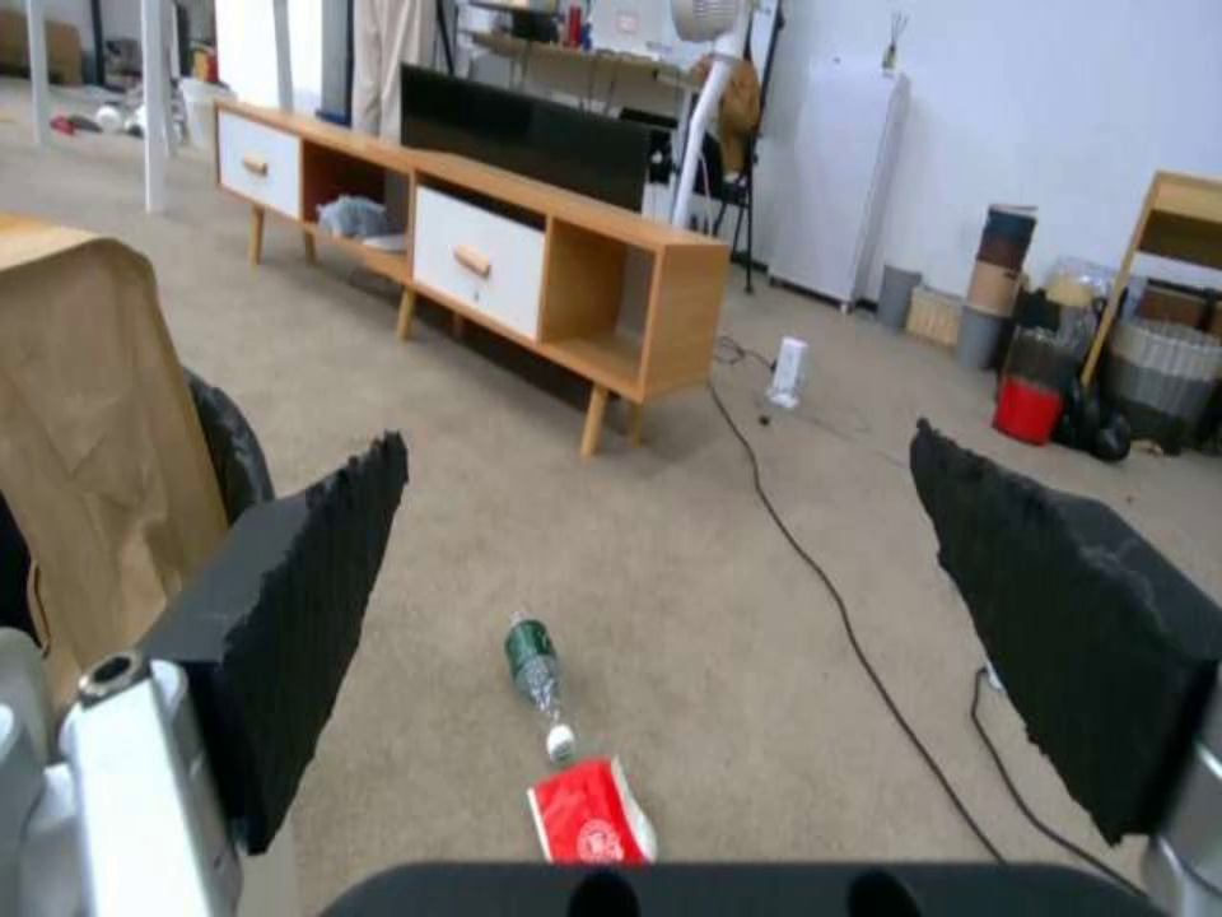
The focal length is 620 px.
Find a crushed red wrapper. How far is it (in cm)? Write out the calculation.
Position in the image: (587, 813)
Endpoints: (538, 836), (638, 806)
Size in the image = √((638 - 538)² + (836 - 806)²) = 104 px
True size ≈ 10.7 cm
Distance from the camera = focal length · true size / size in the image = 620 · 10.7 / 104 = 63.8 cm
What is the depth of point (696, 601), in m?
1.046
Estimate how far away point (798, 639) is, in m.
1.017
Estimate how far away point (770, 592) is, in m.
1.113
